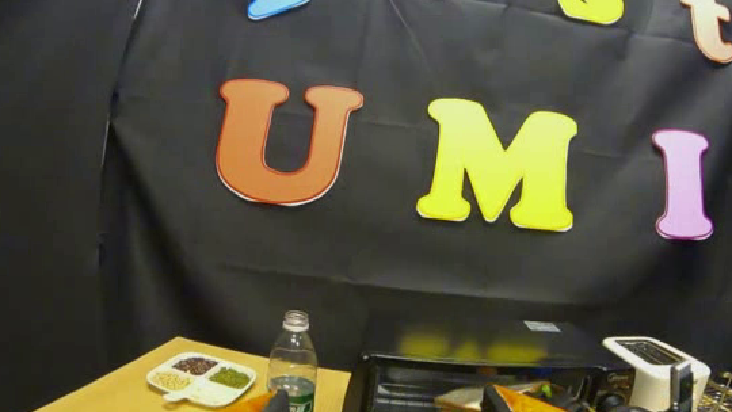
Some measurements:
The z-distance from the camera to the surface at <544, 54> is 87.3 centimeters.
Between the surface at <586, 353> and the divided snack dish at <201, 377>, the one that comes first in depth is the surface at <586, 353>.
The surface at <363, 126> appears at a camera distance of 87.4 centimeters.
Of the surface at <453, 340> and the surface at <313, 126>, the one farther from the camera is the surface at <313, 126>.
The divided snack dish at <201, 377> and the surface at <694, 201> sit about 106.1 centimeters from each other.
